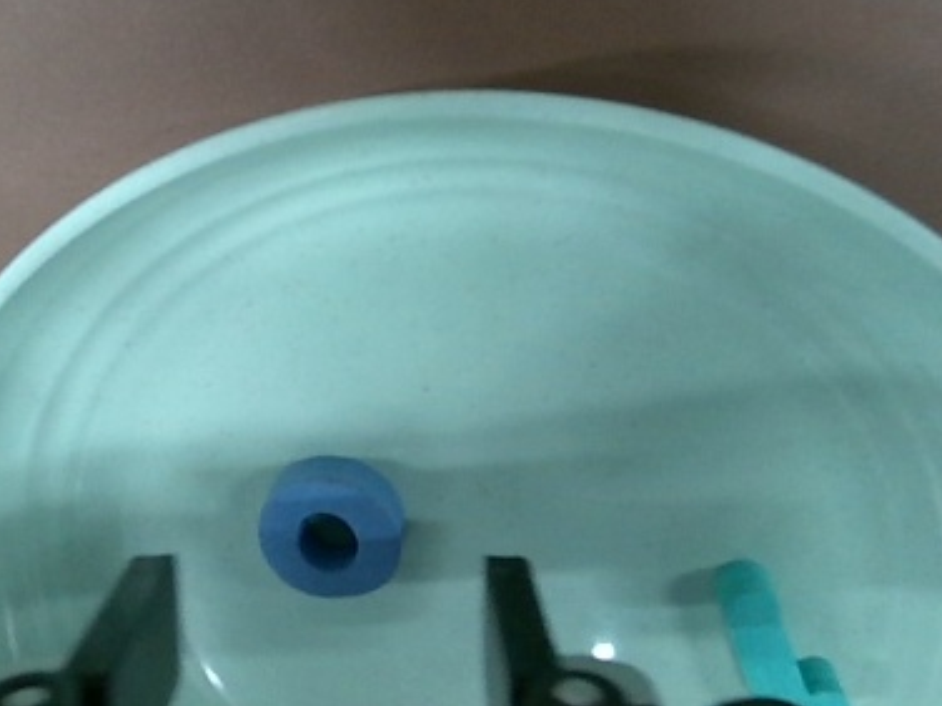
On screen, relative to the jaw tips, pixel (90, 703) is lower.
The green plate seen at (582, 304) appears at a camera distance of 151mm.
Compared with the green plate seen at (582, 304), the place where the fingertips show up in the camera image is lower.
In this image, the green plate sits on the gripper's right.
